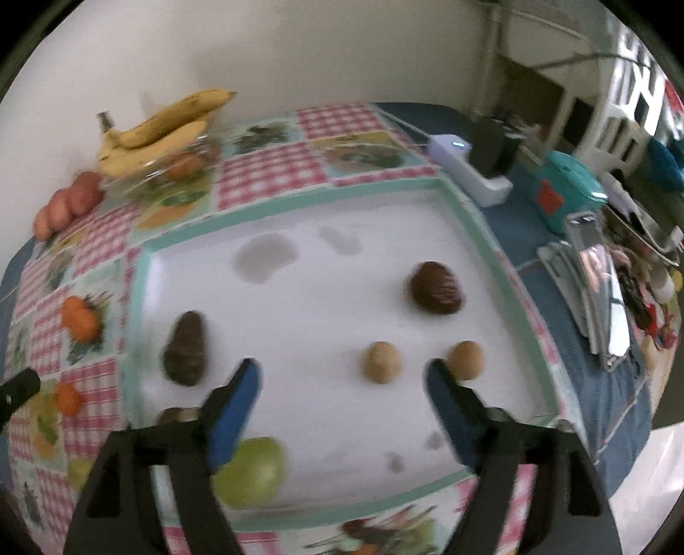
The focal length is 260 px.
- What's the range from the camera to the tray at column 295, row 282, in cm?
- 20.0 cm
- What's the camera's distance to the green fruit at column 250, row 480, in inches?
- 4.3 in
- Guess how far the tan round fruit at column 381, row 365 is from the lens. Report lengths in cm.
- 15.1 cm
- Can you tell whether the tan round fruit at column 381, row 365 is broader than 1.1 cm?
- yes
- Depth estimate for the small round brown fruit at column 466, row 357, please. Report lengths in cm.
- 15.2 cm
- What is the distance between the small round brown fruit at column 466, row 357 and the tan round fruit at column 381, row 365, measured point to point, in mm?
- 57 mm
